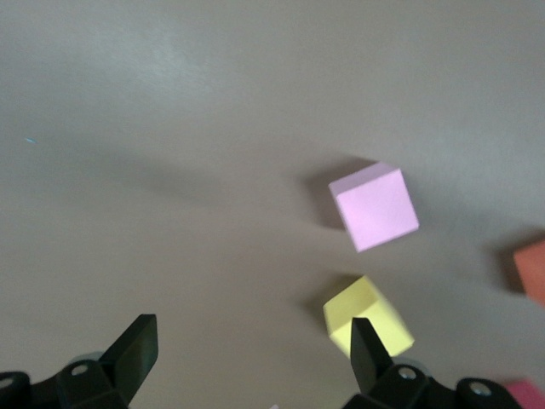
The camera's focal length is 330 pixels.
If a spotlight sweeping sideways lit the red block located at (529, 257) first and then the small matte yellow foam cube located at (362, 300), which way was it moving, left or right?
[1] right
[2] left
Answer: [2]
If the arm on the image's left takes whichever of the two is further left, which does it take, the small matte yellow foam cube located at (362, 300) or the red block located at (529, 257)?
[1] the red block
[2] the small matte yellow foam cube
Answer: [2]
